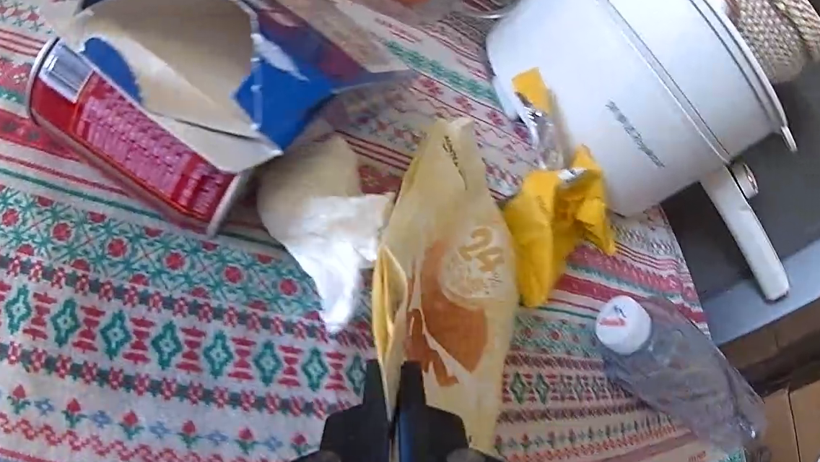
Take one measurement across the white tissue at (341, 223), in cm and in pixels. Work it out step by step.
Real span ~ 4.1 cm
Opposite edges: (290, 255), (390, 193)
Span in the image = sqrt((390 - 290)**2 + (255 - 193)**2) = 118 px
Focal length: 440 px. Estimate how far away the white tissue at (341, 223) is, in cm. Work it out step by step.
Depth = focal length * real span / span in the image = 440 * 4.1 / 118 = 15.3 cm
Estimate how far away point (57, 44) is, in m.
0.094
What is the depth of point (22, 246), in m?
0.107
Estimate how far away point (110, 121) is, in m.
0.105
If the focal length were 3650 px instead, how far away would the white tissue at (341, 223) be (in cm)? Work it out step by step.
Depth = focal length * real span / span in the image = 3650 * 4.1 / 118 = 126.8 cm
